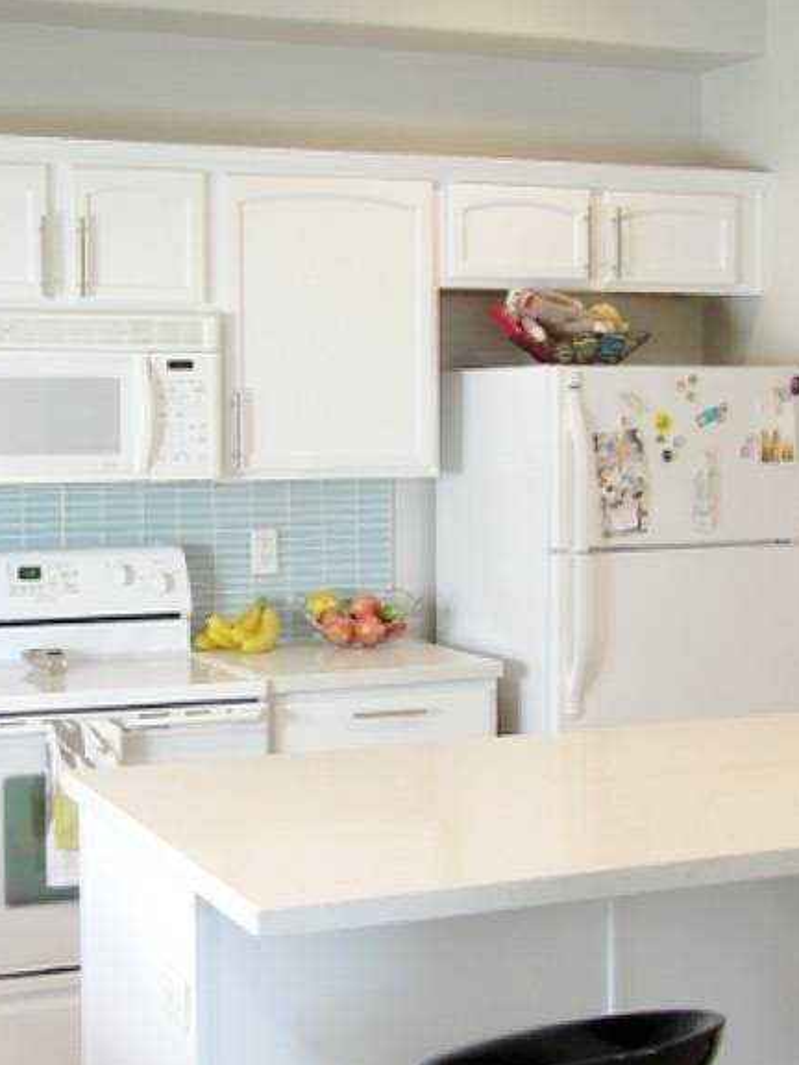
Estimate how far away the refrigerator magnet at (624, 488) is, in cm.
445.7
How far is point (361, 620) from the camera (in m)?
4.74
